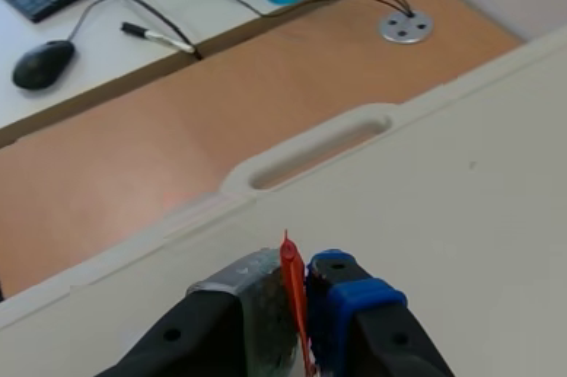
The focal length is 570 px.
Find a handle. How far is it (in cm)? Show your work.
Position in the image: (267, 171)
Endpoints: (222, 193), (395, 106)
Size in the image = sqrt((395 - 222)^2 + (193 - 106)^2) = 194 px
True size ≈ 12.8 cm
Distance from the camera = focal length * true size / size in the image = 570 * 12.8 / 194 = 37.6 cm
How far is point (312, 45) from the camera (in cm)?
77.6
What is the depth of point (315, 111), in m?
0.705
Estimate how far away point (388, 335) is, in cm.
9.3
